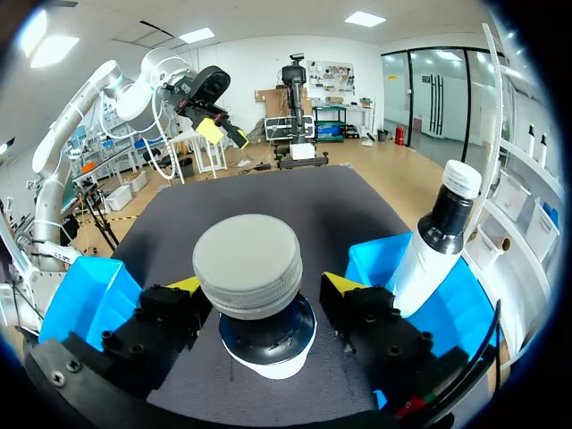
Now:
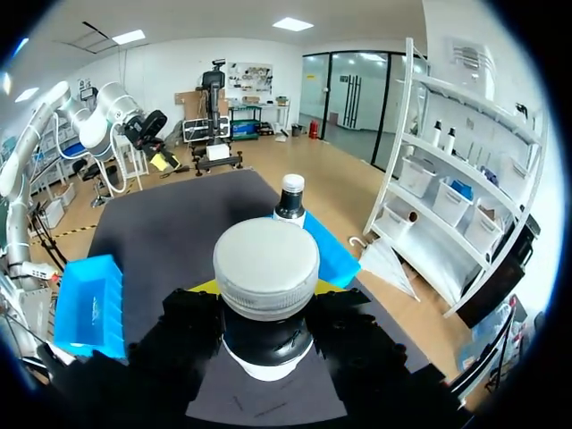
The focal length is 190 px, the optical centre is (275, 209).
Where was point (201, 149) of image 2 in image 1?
[284, 148]
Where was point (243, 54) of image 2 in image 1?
[321, 53]
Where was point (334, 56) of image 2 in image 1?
[412, 55]
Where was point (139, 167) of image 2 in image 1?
[217, 162]
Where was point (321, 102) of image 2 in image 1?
[405, 106]
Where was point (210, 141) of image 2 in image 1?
[294, 140]
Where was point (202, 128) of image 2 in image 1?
[285, 126]
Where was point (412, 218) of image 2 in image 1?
[505, 246]
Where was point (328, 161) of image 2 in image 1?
[416, 170]
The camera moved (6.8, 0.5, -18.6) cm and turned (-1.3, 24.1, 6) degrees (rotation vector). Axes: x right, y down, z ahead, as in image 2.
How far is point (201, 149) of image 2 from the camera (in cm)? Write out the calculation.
Same point in image 1: (284, 148)
Lens distortion: too large to triangulate
Estimated depth ≈ 277.8 cm
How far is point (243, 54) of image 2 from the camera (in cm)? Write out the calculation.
Same point in image 1: (321, 53)
Lens distortion: too large to triangulate
Estimated depth ≈ 319.7 cm
